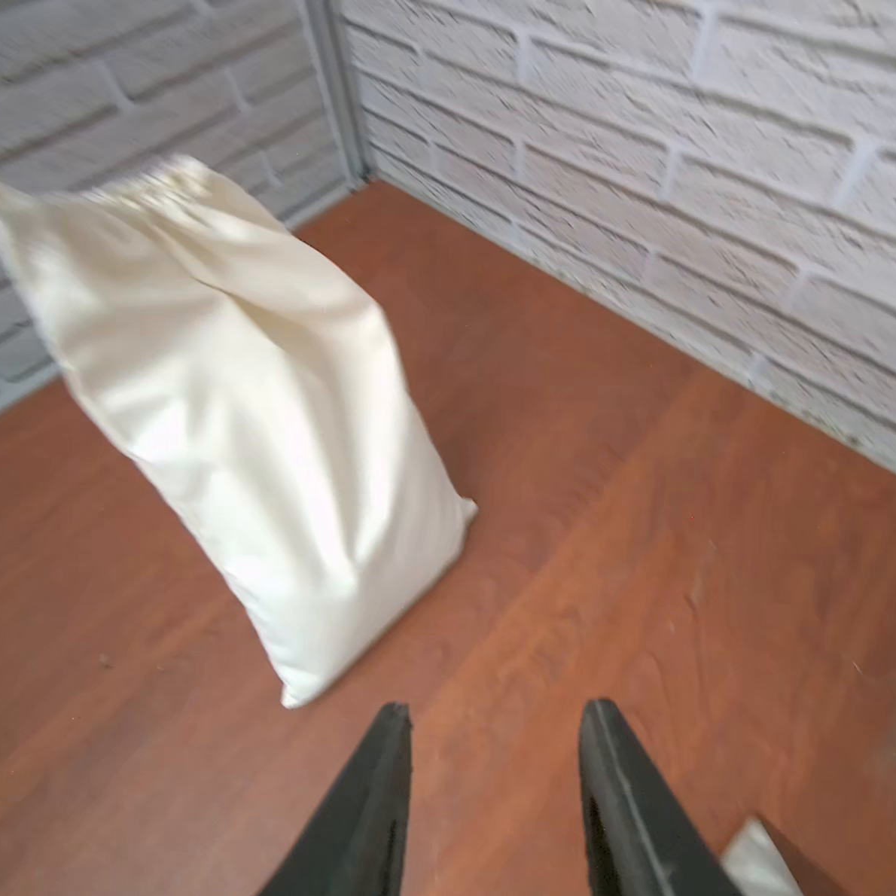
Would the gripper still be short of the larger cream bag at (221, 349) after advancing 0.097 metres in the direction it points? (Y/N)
Y
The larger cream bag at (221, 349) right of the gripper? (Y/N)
N
